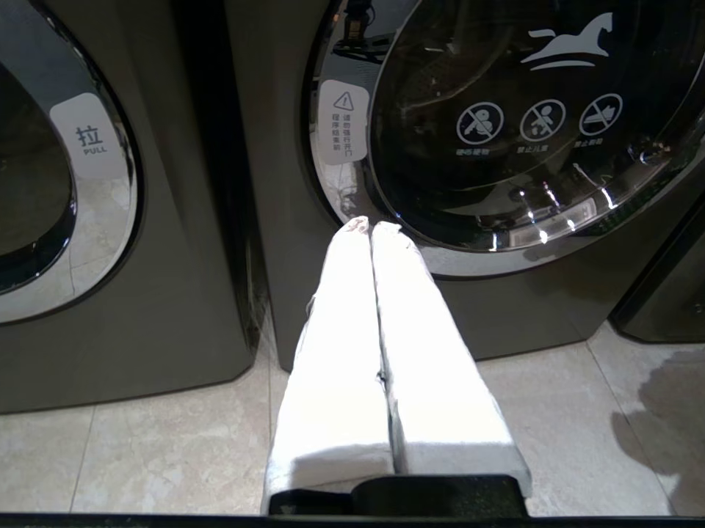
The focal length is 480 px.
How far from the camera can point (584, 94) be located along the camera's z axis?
55.8 centimetres

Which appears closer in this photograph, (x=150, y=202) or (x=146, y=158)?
(x=146, y=158)

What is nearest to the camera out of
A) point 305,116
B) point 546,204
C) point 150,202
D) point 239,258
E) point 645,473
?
point 305,116

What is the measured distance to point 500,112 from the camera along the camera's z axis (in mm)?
555

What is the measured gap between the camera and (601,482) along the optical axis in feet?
2.780

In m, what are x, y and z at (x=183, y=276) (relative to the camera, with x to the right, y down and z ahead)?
(-0.242, 0.018, 0.676)

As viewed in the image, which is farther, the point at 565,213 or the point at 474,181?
the point at 565,213

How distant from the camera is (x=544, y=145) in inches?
23.57

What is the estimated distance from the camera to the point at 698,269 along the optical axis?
0.862 meters

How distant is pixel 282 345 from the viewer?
872 millimetres

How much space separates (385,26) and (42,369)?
74.2 centimetres

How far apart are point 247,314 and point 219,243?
0.235 meters

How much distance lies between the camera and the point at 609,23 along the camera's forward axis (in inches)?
19.90

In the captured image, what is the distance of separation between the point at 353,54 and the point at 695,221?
680mm

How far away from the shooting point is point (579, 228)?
2.308ft

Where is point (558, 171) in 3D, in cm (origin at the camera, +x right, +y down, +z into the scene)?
(26.6, -12.1, 64.0)

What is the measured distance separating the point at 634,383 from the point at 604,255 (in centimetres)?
34.6

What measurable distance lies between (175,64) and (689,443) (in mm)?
1042

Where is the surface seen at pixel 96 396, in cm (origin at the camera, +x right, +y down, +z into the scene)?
(-47.3, 24.5, 85.6)

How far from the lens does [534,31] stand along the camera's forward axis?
19.51 inches

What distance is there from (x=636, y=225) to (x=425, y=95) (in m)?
0.433

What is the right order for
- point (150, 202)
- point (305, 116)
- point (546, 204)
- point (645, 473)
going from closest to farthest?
point (305, 116)
point (150, 202)
point (546, 204)
point (645, 473)

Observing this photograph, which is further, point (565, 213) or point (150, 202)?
point (565, 213)
